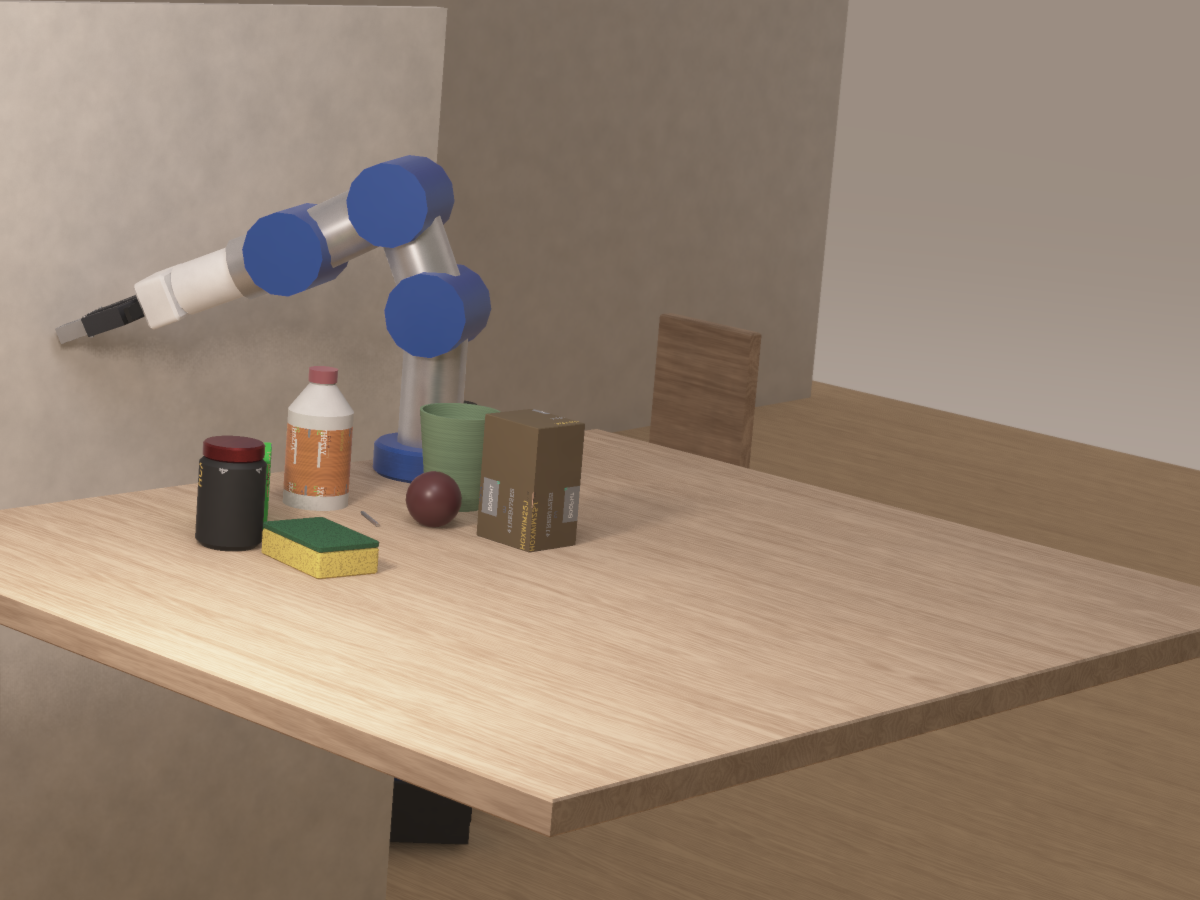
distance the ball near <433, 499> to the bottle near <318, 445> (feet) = 0.5
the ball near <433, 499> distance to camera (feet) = 9.9
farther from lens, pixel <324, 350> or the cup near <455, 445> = pixel <324, 350>
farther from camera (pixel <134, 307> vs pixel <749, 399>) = pixel <749, 399>
